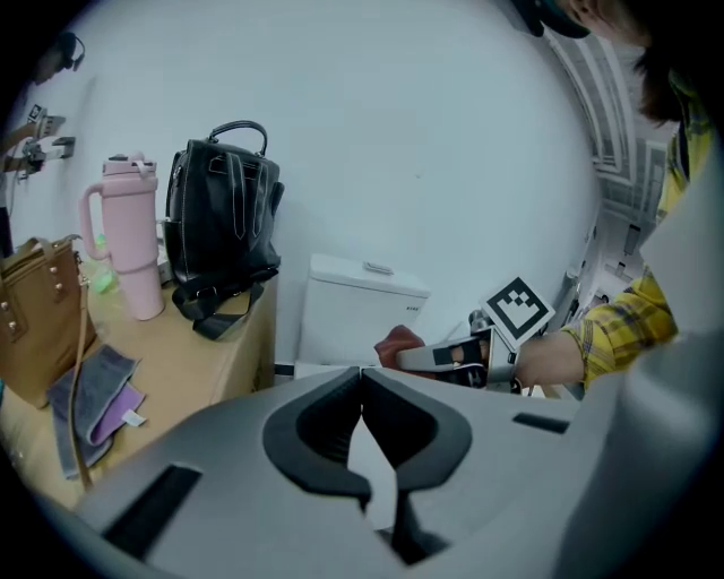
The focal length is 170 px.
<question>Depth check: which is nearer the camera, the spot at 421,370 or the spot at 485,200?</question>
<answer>spot at 421,370</answer>
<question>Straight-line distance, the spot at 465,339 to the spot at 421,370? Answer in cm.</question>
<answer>6.4</answer>
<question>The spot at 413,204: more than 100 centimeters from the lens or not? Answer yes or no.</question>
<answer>no</answer>
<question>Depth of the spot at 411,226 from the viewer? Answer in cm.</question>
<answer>59.8</answer>
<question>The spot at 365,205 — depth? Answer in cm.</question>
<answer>53.1</answer>
